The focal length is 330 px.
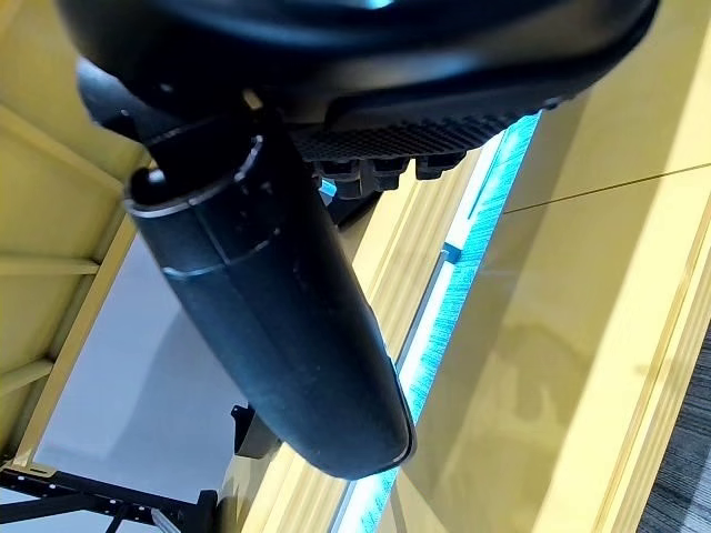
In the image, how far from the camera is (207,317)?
6.6 centimetres

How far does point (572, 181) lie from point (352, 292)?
27.71 inches

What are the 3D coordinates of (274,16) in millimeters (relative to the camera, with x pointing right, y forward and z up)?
(-11, 45, 35)

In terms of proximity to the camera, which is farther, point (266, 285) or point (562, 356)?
point (562, 356)

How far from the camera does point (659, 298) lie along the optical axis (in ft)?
1.315

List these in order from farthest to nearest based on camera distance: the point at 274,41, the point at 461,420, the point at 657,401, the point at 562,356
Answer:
the point at 461,420 > the point at 562,356 > the point at 657,401 > the point at 274,41

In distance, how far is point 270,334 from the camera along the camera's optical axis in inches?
2.66

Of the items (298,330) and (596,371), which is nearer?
(298,330)

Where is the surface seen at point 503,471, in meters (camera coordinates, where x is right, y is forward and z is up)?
(0.214, 0.485, -0.281)

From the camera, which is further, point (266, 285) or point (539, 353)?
point (539, 353)

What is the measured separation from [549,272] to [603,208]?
12.7 centimetres

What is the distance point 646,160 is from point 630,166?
2.3 centimetres

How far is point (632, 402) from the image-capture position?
1.231ft

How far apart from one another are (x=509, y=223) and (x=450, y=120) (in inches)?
30.11

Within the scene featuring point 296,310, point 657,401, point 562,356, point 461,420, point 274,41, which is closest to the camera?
point 274,41

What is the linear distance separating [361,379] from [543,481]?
47.9 centimetres

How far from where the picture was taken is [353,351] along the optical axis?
7.7 cm

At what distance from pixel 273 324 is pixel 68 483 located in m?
0.972

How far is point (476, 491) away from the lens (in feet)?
1.696

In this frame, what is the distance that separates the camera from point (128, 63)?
47 millimetres

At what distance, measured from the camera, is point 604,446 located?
0.378 meters

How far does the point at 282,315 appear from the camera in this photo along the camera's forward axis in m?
0.067

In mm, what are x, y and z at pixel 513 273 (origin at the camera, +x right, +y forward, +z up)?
(309, 656, 7)
